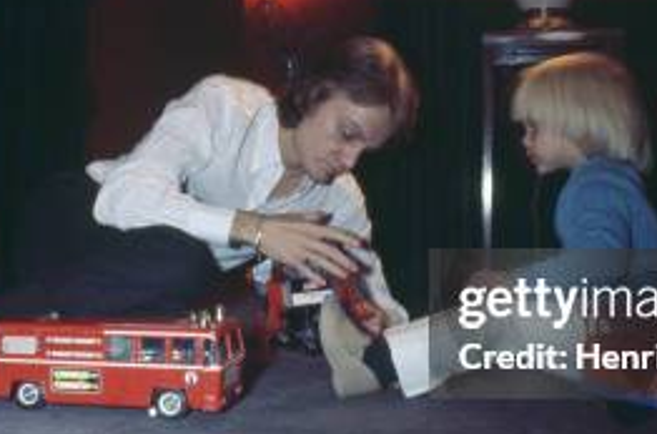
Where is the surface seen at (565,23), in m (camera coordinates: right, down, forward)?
(0.63, -0.51, 2.82)

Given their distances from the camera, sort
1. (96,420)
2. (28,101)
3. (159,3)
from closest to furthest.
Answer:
(96,420) → (28,101) → (159,3)

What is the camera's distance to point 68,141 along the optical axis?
3253 mm

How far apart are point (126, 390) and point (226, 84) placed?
650 millimetres

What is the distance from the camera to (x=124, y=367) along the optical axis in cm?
172

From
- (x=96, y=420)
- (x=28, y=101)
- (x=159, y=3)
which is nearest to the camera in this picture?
(x=96, y=420)

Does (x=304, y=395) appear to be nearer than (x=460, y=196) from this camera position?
Yes

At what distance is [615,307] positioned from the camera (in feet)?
5.96

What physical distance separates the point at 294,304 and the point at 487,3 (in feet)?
7.58

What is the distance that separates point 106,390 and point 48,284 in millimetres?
444

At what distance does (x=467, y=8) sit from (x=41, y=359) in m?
2.69

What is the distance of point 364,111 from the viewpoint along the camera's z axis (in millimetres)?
1929

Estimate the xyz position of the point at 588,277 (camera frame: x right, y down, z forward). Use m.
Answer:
(0.42, 0.10, 1.77)

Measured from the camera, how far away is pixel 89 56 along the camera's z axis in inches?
131

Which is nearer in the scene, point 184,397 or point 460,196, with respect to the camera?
point 184,397

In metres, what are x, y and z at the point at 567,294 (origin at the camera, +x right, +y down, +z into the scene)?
(0.40, 0.13, 1.80)

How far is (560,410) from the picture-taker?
1851 mm

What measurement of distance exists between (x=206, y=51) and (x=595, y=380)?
120 inches

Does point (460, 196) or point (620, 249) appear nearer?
point (620, 249)

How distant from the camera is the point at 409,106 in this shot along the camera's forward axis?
2027 mm

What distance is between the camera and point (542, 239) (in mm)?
2823

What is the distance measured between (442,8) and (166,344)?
252 centimetres

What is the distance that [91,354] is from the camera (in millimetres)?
1734
